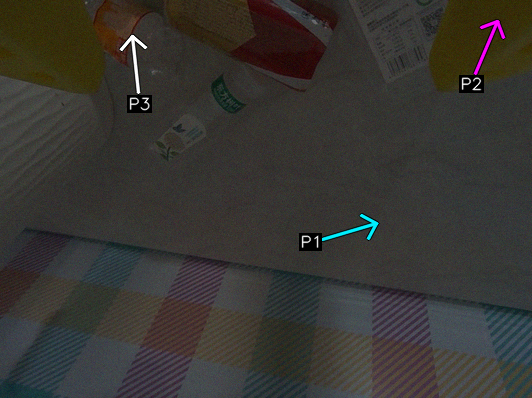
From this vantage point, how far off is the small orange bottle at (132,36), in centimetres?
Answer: about 30.0 centimetres
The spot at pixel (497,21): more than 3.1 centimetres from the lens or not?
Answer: yes
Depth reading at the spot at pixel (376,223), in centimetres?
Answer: about 45.4 centimetres
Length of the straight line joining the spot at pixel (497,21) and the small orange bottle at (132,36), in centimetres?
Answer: about 31.2 centimetres
